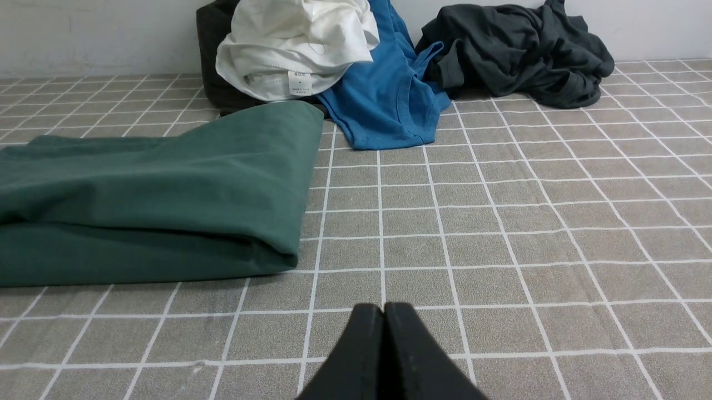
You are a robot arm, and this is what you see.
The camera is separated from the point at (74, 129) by 595 millimeters.
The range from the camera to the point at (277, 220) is 352 millimeters.
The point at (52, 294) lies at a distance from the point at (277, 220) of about 167 millimeters.
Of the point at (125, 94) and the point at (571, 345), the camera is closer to the point at (571, 345).
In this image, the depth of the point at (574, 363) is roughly 292 millimeters.
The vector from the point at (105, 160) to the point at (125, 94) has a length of 284 millimeters.
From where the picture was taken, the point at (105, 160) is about 445 millimeters away.
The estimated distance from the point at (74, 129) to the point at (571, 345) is 576 millimeters.
